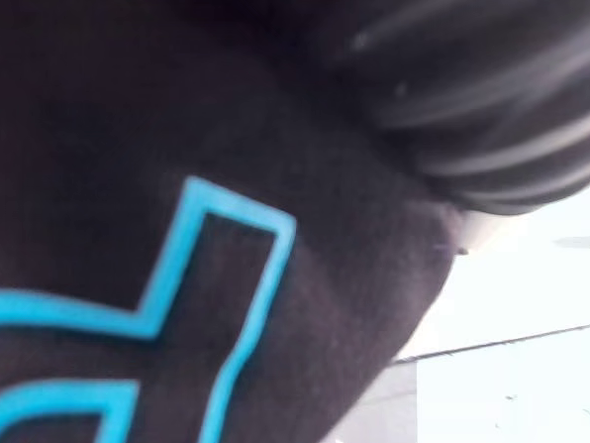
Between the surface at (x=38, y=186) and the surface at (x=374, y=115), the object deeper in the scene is the surface at (x=374, y=115).
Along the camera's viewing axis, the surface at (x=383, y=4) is 41 millimeters out.
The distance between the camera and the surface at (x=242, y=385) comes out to 56 millimeters.
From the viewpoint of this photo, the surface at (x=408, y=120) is 61 millimeters away.
